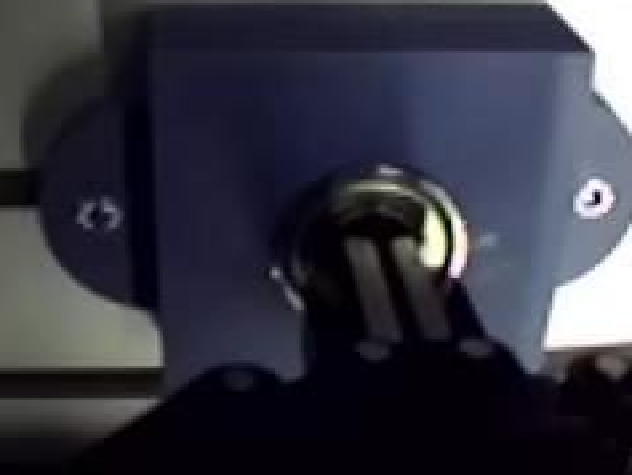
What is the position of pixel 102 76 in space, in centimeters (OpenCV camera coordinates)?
(-3.9, -3.0, 18.3)

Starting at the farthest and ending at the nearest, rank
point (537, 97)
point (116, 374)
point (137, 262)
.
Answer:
1. point (116, 374)
2. point (137, 262)
3. point (537, 97)

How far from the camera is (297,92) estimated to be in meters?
0.164

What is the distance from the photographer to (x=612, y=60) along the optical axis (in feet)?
0.641

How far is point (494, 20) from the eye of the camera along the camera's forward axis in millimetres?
176

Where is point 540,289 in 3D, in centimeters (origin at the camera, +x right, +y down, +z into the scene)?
(4.3, 1.0, 19.2)

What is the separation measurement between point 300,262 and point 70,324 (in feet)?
0.210

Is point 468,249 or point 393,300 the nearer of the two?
point 393,300

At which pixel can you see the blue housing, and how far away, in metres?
[244,124], 0.165 metres

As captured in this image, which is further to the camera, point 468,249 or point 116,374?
point 116,374

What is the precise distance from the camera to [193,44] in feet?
0.530

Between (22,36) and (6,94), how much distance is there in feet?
0.040

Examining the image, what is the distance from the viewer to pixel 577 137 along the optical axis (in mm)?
177

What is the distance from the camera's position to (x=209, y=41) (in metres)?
0.163

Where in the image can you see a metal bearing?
(350, 204)

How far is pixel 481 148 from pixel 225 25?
48 millimetres

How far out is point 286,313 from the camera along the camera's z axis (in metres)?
0.185

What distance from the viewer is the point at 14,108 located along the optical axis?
18.5 centimetres

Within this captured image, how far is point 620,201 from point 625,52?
0.030 metres
